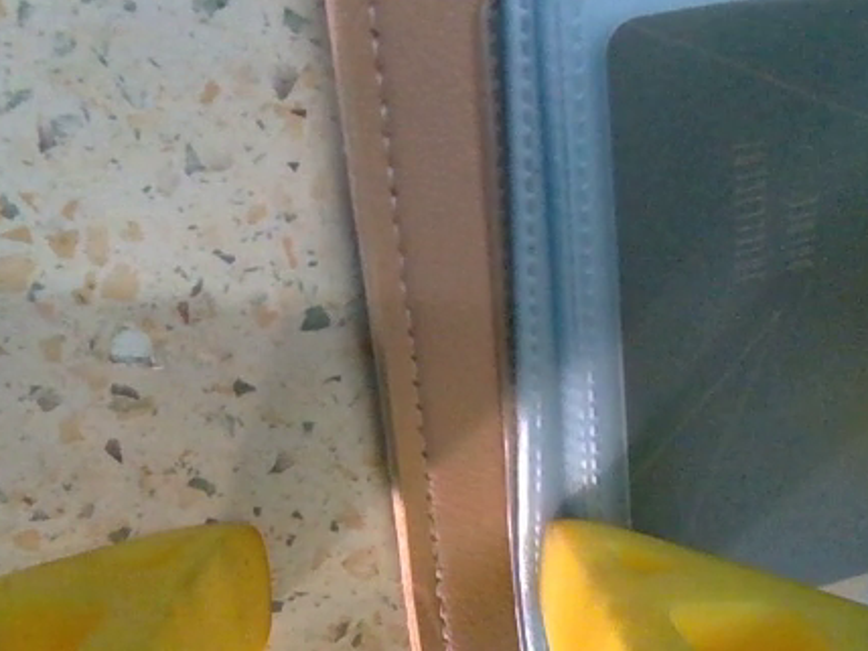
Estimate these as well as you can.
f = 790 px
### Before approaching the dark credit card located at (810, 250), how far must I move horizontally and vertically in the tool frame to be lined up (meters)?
right 0.045 and up 0.036

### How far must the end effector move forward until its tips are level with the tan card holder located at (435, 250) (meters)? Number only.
0.005

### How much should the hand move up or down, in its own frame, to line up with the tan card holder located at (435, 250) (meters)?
up 0.038

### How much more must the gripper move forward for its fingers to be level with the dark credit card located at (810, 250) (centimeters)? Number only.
1.0

